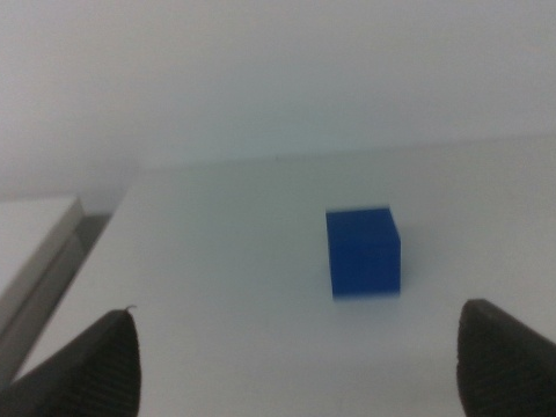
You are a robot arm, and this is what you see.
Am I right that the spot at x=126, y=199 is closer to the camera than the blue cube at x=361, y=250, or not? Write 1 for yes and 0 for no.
0
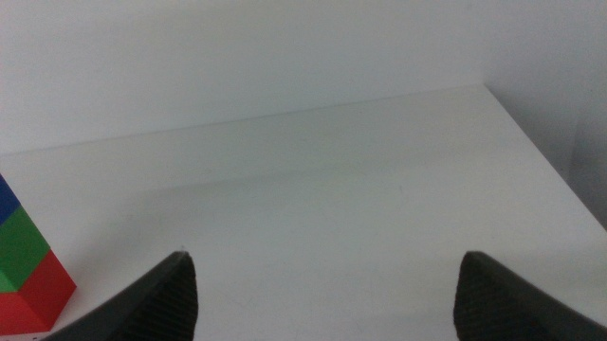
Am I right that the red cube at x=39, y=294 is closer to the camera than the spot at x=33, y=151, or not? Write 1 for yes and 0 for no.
1
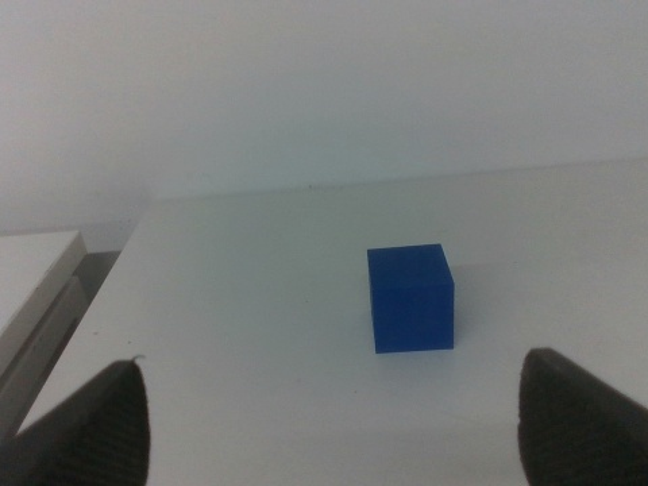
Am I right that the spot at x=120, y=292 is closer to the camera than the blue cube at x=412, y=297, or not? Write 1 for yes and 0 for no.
0
